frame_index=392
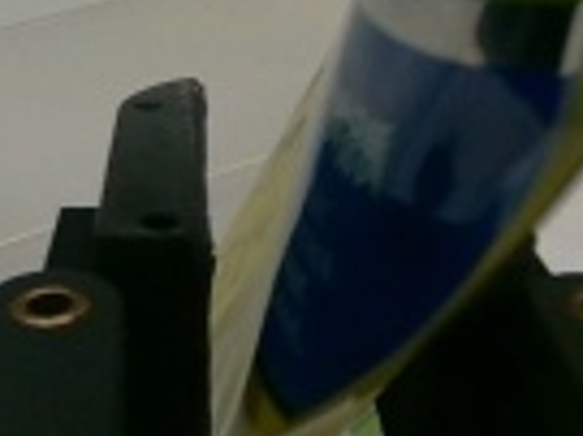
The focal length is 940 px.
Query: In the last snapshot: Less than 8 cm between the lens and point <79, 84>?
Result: no
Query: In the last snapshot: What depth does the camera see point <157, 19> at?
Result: Close to 18.8 cm.
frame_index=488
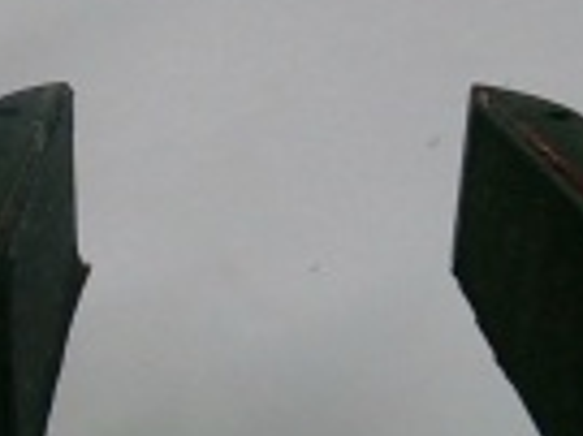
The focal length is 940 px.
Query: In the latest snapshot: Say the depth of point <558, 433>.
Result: Somewhere near 8.8 cm.
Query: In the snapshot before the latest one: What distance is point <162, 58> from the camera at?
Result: Point <162, 58> sits about 19.6 cm away.
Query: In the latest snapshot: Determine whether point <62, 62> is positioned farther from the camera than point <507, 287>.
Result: yes
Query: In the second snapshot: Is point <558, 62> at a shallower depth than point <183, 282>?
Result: no
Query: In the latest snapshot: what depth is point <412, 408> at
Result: 19.3 cm or so.
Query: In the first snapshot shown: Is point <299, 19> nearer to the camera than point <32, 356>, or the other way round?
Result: Point <32, 356> is nearer.
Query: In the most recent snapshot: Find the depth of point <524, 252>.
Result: I'd estimate 9.2 cm.
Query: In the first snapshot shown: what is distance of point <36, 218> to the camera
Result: I'd say 20.8 cm.
